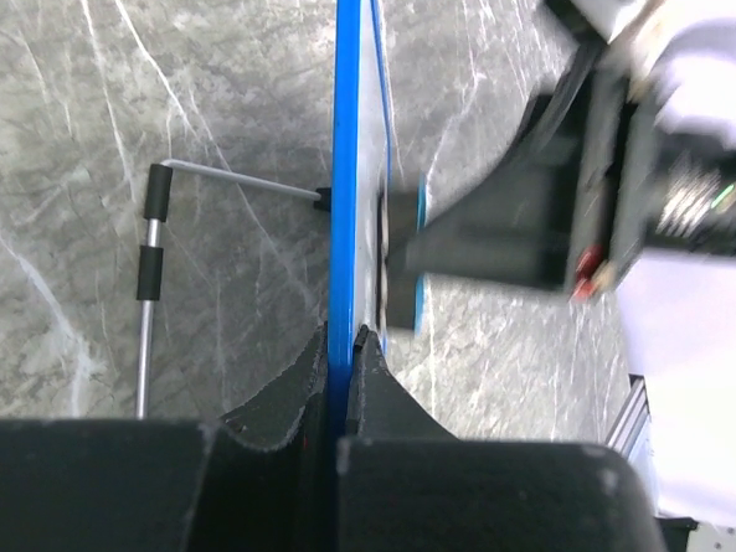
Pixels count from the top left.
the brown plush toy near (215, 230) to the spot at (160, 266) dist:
Not in view
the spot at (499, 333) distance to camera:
46.7 cm
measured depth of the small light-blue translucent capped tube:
Not in view
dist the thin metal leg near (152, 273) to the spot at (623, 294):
69.3 cm
